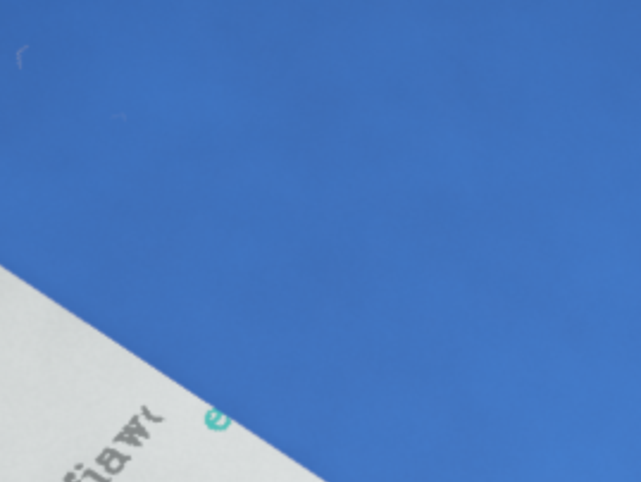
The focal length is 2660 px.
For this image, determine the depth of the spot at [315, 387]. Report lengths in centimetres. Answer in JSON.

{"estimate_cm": 46.3}

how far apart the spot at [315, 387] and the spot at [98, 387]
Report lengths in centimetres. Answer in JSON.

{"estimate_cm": 4.1}

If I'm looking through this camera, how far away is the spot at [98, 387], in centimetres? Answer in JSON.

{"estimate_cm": 44.3}

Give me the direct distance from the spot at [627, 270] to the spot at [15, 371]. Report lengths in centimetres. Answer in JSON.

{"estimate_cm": 11.5}

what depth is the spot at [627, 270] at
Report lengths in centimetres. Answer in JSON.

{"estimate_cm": 48.4}

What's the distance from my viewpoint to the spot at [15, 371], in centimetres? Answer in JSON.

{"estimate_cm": 44.3}

